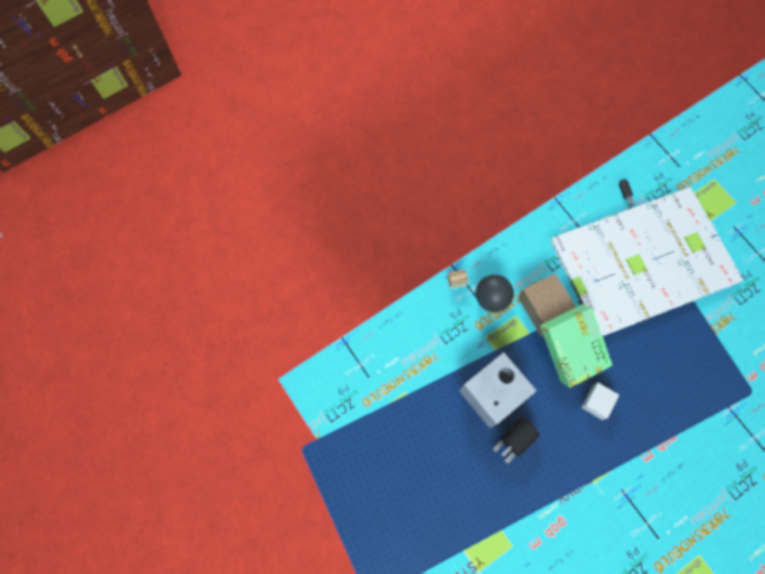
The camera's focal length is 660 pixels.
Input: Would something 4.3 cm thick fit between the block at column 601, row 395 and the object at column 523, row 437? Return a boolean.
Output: True
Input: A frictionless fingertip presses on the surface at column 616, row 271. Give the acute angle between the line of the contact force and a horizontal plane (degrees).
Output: 90
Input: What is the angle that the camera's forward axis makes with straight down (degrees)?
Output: 17
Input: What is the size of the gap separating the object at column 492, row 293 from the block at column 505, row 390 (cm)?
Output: 6.7
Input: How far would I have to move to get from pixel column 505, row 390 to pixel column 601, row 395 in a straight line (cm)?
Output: 14.6
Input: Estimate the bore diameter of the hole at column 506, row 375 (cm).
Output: 2.3
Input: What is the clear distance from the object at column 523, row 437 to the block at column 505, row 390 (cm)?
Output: 1.4
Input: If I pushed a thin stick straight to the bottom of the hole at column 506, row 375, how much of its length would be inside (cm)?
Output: 3.3
